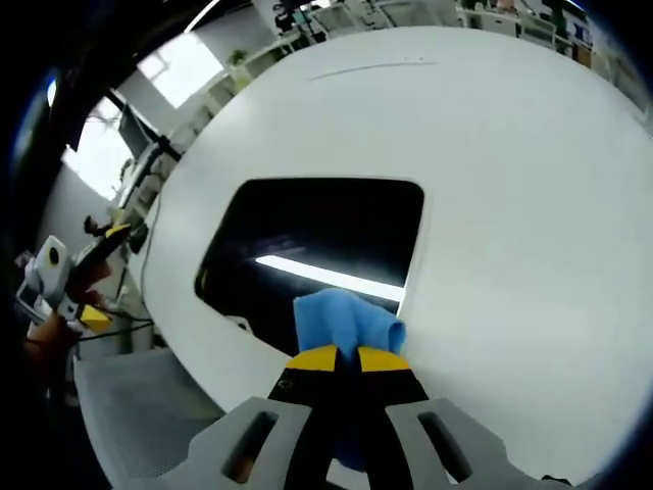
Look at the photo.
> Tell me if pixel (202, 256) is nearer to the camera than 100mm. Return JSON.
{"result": false}
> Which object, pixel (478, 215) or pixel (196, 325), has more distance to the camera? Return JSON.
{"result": "pixel (196, 325)"}
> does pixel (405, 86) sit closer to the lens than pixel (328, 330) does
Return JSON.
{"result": false}
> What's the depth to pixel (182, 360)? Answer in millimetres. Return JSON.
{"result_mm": 186}
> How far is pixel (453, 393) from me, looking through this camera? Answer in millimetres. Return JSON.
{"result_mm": 98}
